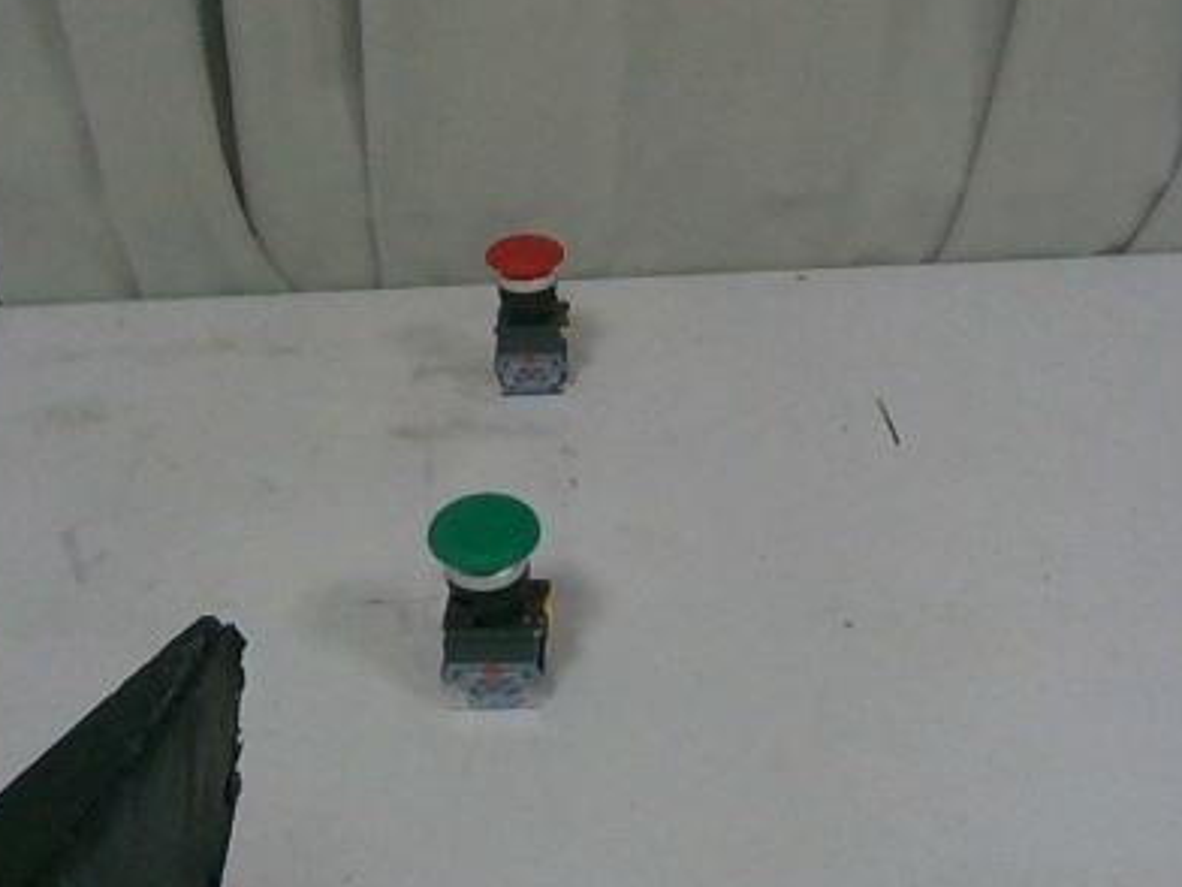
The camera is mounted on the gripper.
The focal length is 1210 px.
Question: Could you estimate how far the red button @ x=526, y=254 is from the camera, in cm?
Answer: Approximately 58.1 centimetres.

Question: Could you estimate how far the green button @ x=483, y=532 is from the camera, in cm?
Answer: Approximately 40.4 centimetres.

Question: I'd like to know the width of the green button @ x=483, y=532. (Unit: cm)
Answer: The green button @ x=483, y=532: about 3.6 centimetres.

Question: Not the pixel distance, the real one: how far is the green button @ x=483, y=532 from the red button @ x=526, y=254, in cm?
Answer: They're about 20.7 centimetres apart.

